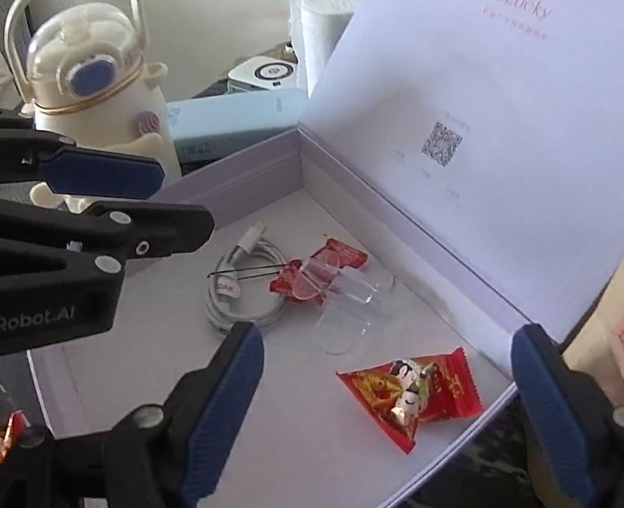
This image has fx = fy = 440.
spatial distance the spot at (85, 182) to the spot at (537, 104) (cm):
20.4
depth excess of the spot at (133, 296) over the spot at (219, 368) (cm):
18.2
the spot at (232, 150) → the spot at (580, 247) length (cm):
28.5
the spot at (85, 182) depth value (cm):
15.5
